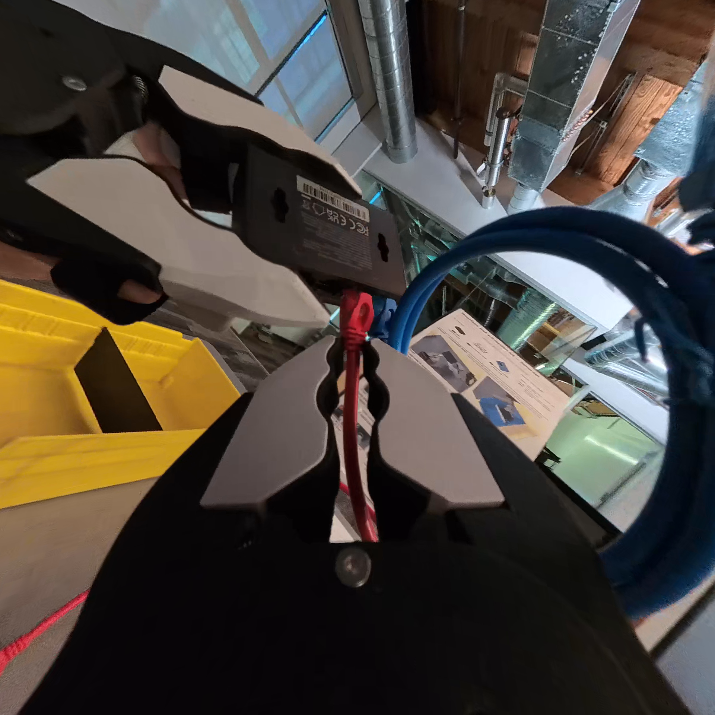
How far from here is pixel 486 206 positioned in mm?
2831

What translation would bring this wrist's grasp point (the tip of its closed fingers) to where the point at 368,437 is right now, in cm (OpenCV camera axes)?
(2.0, 13.7, 34.2)

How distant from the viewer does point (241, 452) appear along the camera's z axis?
7.5 centimetres

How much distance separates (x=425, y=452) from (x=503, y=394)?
0.526m

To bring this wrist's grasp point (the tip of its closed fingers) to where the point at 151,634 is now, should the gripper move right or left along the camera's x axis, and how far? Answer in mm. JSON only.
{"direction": "left", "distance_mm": 28}

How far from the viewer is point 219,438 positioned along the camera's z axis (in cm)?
7.9

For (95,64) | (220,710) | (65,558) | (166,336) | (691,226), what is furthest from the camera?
(166,336)

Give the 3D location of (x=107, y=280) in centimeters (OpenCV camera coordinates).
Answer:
(-8.7, -2.7, 10.4)

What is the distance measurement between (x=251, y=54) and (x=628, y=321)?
389.4 cm

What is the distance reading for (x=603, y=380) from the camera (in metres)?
3.462

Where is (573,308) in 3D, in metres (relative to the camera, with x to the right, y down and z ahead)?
(1.832, -0.412, 2.542)

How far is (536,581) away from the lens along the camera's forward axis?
0.049 meters

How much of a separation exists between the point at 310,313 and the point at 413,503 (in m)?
0.072

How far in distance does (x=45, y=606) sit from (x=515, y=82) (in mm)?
2985

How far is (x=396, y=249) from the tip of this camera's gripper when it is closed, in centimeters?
5.4

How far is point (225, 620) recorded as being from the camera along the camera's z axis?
44mm

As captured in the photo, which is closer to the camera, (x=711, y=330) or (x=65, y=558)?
(x=711, y=330)

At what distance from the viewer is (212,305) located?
0.102 meters

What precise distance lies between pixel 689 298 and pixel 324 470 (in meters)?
0.081

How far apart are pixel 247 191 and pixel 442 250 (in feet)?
15.129

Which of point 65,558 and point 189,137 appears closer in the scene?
point 189,137

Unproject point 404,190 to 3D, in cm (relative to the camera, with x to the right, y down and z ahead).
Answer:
(49.3, -176.1, 316.2)

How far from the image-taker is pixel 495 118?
204.8 cm

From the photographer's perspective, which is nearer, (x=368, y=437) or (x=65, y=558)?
(x=65, y=558)

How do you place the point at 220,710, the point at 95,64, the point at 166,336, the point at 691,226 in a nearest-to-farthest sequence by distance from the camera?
1. the point at 220,710
2. the point at 691,226
3. the point at 95,64
4. the point at 166,336

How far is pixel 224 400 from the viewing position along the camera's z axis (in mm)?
479

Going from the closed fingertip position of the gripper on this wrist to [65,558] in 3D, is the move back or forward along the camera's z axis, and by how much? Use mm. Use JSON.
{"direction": "forward", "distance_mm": 114}
